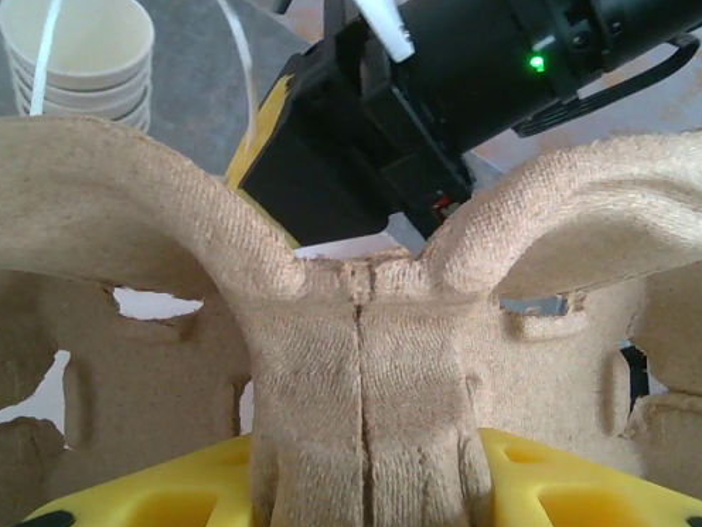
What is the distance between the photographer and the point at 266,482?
0.227 feet

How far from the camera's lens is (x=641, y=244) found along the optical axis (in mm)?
81

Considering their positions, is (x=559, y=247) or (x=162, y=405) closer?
(x=559, y=247)

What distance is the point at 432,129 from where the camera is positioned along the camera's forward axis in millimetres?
169

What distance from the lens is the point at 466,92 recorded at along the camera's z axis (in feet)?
0.581

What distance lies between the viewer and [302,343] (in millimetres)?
68

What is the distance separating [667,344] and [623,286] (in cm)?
2.0

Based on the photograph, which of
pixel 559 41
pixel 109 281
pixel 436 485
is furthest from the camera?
pixel 559 41

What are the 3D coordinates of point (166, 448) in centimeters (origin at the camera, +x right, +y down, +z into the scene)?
(-3.7, 3.7, 11.3)

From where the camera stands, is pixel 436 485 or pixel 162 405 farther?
pixel 162 405

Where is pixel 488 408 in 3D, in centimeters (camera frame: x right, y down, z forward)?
(2.7, 2.9, 11.0)

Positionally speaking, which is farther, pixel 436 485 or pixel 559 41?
pixel 559 41

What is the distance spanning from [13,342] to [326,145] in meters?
0.114

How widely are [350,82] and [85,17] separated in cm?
27.8

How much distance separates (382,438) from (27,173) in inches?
2.15

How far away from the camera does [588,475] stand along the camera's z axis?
0.072 m

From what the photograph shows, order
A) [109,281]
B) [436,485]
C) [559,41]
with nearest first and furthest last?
[436,485] < [109,281] < [559,41]

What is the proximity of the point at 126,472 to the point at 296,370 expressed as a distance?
6.6 centimetres

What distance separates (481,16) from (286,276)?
0.448ft

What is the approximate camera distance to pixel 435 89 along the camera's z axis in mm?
177

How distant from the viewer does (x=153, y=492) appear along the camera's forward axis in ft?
0.235

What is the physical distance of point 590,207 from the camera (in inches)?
2.82

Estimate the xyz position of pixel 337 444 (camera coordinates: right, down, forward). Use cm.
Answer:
(-0.2, 2.1, 6.6)
